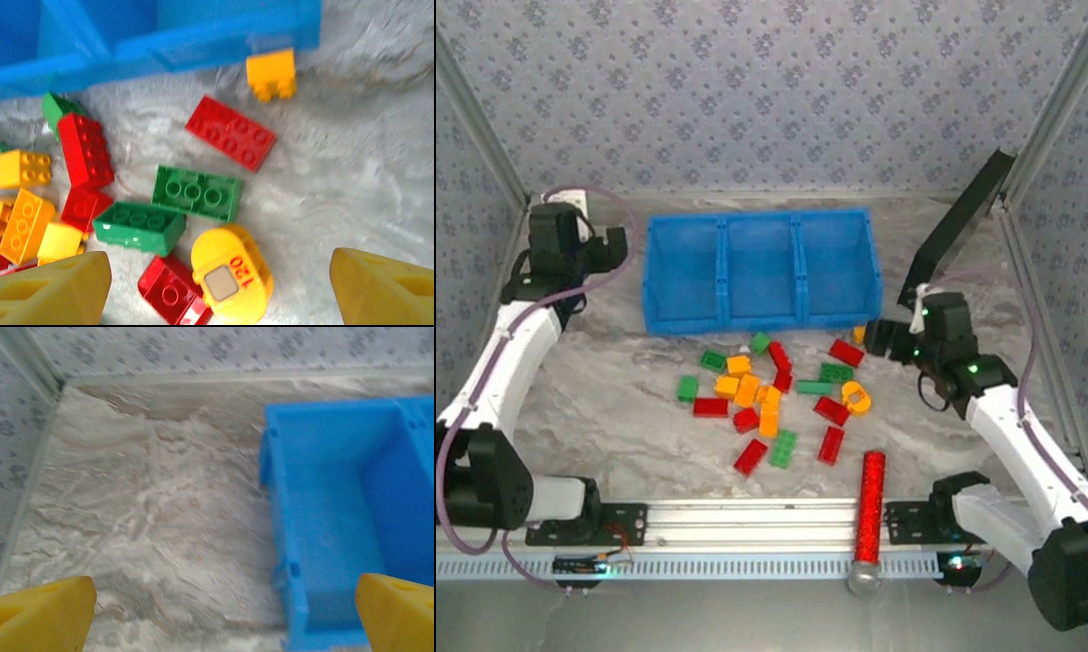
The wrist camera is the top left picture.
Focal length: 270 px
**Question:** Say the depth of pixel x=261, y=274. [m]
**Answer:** Roughly 0.169 m from the viewpoint.

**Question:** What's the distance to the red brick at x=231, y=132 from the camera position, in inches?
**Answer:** Depth: 7.6 in.

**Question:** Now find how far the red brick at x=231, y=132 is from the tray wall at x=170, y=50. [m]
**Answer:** Looks like 0.070 m.

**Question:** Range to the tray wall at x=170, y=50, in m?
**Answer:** 0.181 m.

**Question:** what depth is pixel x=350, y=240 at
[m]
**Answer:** Depth: 0.177 m.

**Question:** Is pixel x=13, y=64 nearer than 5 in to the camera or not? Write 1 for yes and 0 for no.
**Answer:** 0

